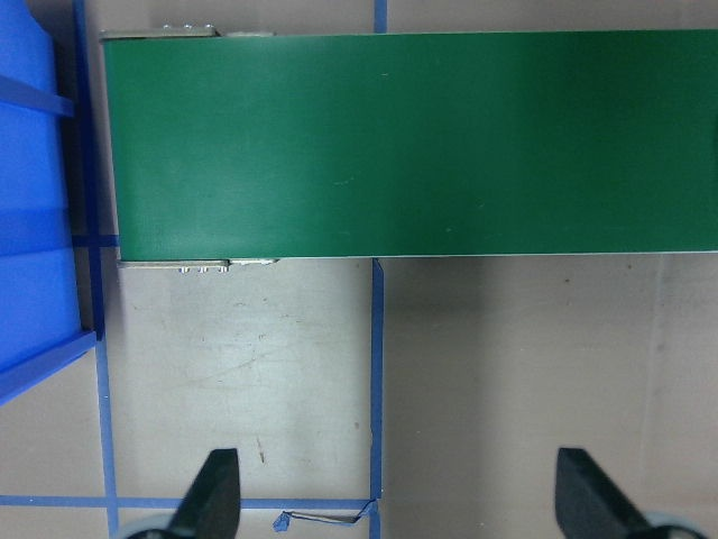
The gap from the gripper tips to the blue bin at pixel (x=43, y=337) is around 33.9 cm.
